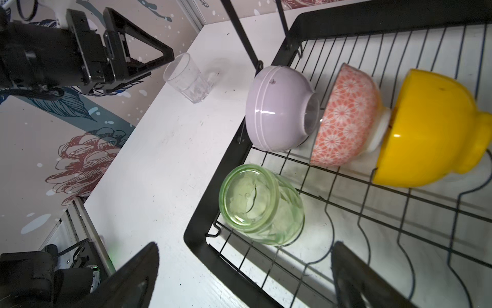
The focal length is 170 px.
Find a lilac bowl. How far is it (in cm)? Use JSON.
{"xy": [282, 103], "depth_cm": 20.0}
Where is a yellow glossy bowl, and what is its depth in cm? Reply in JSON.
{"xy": [438, 137], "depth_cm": 12.9}
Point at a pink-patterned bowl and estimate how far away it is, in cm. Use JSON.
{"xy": [356, 117], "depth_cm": 15.8}
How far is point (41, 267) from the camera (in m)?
0.28
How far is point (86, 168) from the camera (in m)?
0.56
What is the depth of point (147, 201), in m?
0.40
